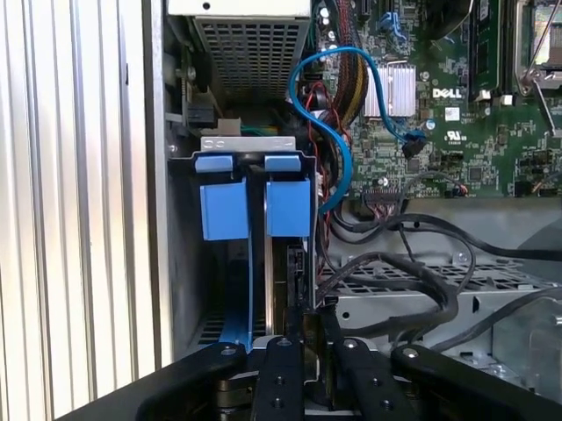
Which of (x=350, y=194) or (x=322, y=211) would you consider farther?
(x=350, y=194)

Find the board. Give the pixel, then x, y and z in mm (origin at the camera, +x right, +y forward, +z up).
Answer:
(474,132), at (174, 309, 75)

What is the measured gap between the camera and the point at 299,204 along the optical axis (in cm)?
16.5

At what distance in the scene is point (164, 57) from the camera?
0.153 m

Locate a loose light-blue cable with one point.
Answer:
(344, 160)

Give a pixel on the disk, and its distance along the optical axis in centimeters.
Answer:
(289, 211), 16.5 centimeters

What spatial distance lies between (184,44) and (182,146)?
5.1cm

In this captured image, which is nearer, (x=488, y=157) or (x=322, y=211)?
(x=322, y=211)

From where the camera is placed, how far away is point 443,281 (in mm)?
249

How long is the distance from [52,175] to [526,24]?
1.442ft

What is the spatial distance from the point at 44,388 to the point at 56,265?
11.3 centimetres

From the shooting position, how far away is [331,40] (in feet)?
0.911

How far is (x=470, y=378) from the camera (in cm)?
8.7

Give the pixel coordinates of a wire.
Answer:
[330,245]

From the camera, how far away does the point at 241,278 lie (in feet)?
1.012

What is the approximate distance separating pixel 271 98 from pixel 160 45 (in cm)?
13.9

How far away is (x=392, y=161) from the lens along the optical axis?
1.000 ft

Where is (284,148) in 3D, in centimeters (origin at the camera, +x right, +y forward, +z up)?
(0.2, 16.3, 3.1)

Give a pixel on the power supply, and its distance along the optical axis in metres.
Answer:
(255, 53), 0.187 metres

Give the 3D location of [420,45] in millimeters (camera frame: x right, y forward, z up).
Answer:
(122, 300, 148)

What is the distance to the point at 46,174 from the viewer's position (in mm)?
303
